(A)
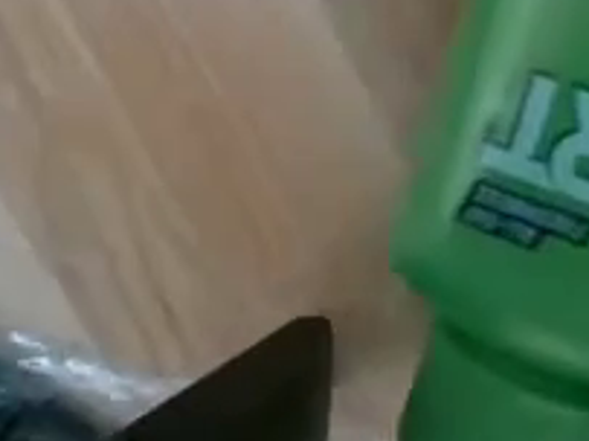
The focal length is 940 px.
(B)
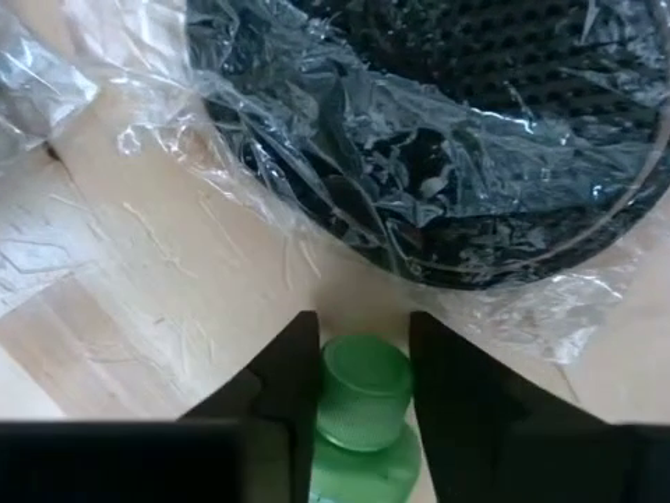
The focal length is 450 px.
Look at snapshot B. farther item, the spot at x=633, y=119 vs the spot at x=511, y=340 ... the spot at x=511, y=340
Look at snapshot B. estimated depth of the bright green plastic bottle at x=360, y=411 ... 9 cm
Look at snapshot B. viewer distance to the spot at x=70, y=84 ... 9 cm
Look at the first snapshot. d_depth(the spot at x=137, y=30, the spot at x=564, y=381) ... 2 cm
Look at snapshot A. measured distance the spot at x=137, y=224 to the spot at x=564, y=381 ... 5 cm
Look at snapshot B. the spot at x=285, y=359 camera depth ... 8 cm
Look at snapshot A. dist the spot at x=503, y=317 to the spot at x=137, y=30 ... 5 cm
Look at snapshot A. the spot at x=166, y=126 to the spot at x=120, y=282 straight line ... 2 cm
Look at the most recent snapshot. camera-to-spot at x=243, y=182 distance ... 10 cm
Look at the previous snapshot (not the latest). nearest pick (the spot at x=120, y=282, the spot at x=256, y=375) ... the spot at x=256, y=375
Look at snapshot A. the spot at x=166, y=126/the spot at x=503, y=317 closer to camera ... the spot at x=503, y=317
